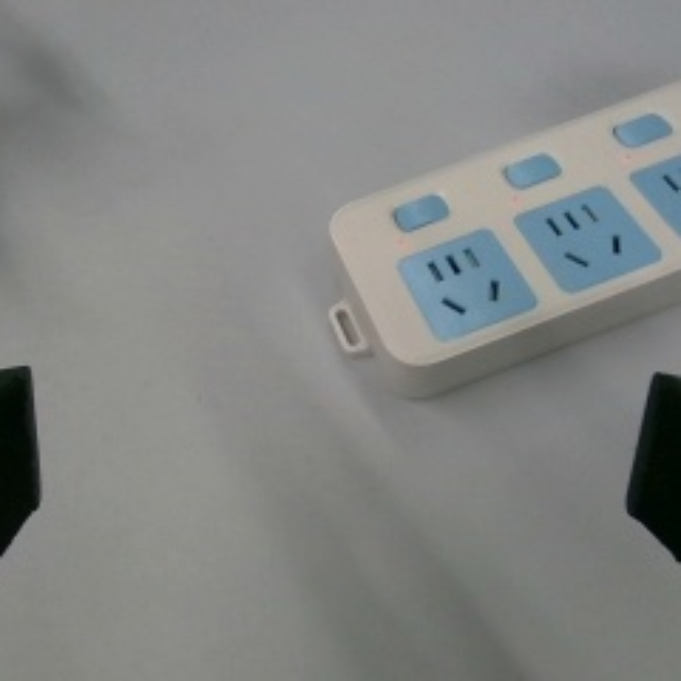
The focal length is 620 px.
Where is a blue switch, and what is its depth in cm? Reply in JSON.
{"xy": [648, 129], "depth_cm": 21.4}
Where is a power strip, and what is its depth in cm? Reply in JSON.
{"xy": [534, 245], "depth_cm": 19.9}
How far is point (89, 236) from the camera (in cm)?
27.8
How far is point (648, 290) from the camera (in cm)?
19.3
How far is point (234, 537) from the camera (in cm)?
20.2
